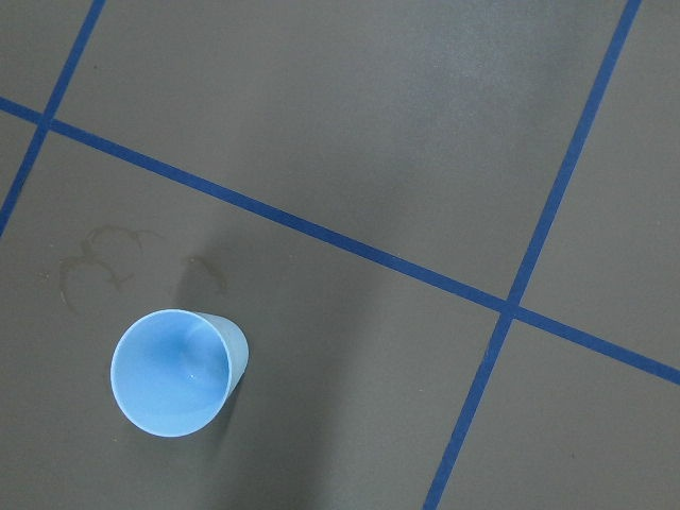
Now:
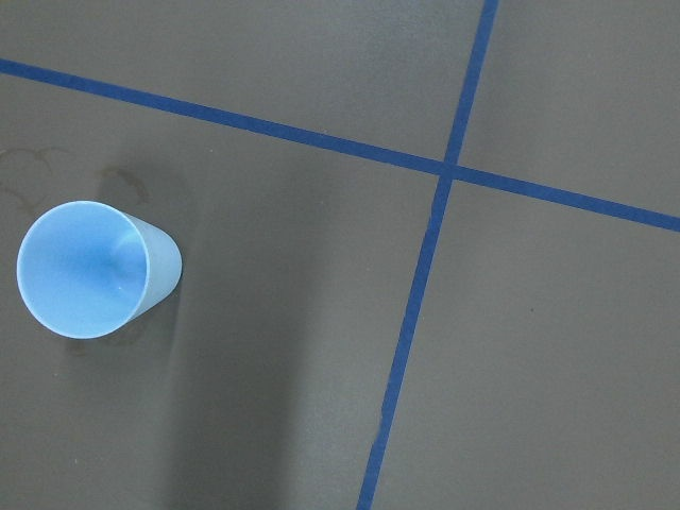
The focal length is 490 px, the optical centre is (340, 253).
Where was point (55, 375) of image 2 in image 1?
[114, 440]
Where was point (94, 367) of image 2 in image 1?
[150, 438]
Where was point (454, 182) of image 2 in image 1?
[513, 321]
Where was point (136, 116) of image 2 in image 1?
[227, 214]
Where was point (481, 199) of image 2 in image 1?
[538, 341]
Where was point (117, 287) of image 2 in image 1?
[184, 369]
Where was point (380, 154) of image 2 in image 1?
[447, 284]
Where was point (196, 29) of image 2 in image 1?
[294, 143]
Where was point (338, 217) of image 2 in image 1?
[399, 336]
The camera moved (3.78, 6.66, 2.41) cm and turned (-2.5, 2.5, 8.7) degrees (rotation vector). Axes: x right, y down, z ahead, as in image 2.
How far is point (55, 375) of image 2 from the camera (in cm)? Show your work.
Match in image 1: (114, 440)
Lens distortion: small
Corrected for the turn = (114, 440) rotated by (2.5, -2.5, -8.7) degrees = (121, 453)
Parallax in y = 453 - 375 = 78 px
Pixels from centre = 453 - 253 = 200 px
Depth = (focal length × move down - pixels from centre × move ahead) / parallax = (490 × 6.66 - 200 × 2.41) / 78 = (3263.4 - 482) / 78 = 2781.4 / 78 = 35.7 cm
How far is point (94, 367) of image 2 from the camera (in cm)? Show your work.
Match in image 1: (150, 438)
Lens distortion: small
Corrected for the turn = (150, 438) rotated by (2.5, -2.5, -8.7) degrees = (157, 445)
Parallax in y = 445 - 367 = 78 px
Pixels from centre = 445 - 253 = 192 px
Depth = (focal length × move down - pixels from centre × move ahead) / parallax = (490 × 6.66 - 192 × 2.41) / 78 = (3263.4 - 462.72) / 78 = 2800.68 / 78 = 35.9 cm
